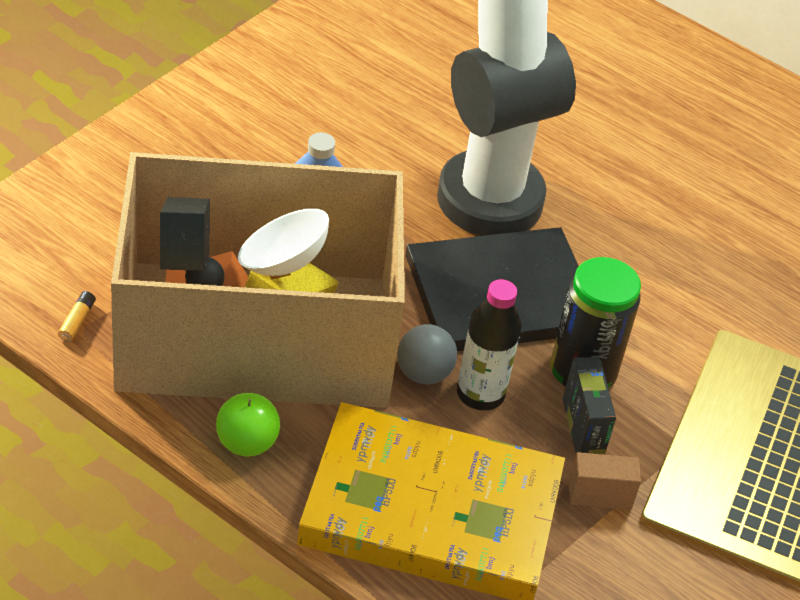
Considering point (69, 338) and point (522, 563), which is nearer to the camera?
point (522, 563)

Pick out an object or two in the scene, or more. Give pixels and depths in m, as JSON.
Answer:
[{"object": "book", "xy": [433, 503], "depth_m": 1.754}, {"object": "box", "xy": [489, 258], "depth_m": 2.030}]

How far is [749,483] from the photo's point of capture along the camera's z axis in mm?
1846

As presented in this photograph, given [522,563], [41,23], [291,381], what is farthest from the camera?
[41,23]

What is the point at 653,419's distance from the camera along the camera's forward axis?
1.910 m

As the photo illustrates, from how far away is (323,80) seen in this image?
7.404 ft

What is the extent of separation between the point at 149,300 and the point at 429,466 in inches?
13.31

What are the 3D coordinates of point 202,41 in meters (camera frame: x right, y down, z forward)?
(-0.378, -0.494, 3.263)

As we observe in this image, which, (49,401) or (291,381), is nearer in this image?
(291,381)

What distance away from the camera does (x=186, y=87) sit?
7.277 feet

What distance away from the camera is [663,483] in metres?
1.833

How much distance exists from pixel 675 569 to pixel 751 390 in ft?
0.882

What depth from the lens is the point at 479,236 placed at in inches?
80.85

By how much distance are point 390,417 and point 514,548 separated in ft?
0.670

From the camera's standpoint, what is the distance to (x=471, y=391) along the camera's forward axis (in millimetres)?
1876

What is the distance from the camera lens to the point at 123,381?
1844 millimetres

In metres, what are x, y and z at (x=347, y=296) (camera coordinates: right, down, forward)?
(-0.054, -0.004, 1.756)

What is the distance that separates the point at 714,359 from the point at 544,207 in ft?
1.007
